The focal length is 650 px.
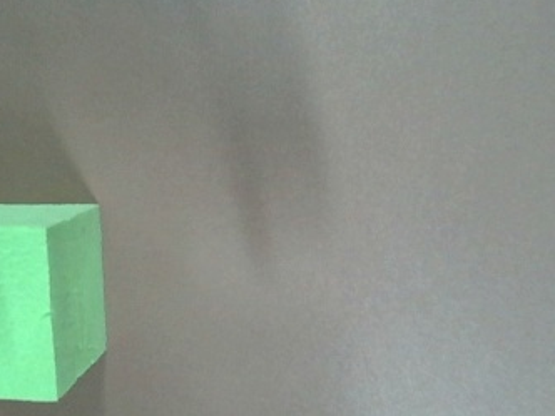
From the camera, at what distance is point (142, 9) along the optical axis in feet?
0.793

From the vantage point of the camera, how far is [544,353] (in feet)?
0.844

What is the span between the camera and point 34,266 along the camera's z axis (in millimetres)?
194

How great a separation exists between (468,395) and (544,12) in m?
0.143

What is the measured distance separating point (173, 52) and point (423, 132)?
3.78 inches

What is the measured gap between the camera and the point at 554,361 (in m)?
0.258

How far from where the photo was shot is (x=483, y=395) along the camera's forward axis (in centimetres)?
26.0

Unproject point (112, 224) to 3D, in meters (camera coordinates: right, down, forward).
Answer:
(-0.065, 0.007, 0.252)

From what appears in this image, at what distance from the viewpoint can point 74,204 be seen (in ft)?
0.820

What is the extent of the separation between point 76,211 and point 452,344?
15.4 centimetres

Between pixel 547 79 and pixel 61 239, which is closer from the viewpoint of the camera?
pixel 61 239

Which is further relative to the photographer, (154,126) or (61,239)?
(154,126)

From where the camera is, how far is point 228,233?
0.826 feet

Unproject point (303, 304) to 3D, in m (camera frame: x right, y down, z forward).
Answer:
(0.010, 0.038, 0.255)

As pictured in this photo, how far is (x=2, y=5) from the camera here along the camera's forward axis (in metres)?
0.242

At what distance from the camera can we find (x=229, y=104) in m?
0.246

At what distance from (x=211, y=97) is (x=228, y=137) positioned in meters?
0.016

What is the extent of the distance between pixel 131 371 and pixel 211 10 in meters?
0.144

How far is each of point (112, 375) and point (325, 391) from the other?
88 mm

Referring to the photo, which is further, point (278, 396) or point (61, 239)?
point (278, 396)

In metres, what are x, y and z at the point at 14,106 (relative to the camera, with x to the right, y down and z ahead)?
(-0.101, -0.039, 0.246)
